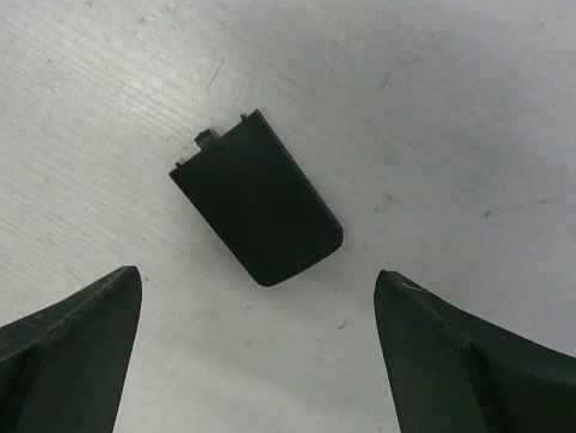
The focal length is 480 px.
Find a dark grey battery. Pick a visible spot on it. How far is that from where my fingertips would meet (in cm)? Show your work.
Where the fingertips would meet: at (255, 281), depth ≈ 14.9 cm
Dark grey battery: at (245, 181), depth ≈ 16.3 cm
Forward = object depth − fingertip depth = 16.3 − 14.9 = 1.4 cm
Right of the fingertips ≈ -0.4 cm
Down from the fingertips ≈ -3.2 cm
Straight-line distance = √(forward² + right² + down²) = √(1.4² + (-0.4)² + (-3.2)²) = 3.5 cm
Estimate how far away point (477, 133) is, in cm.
15.1
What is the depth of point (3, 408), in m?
0.071
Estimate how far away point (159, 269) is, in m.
0.187
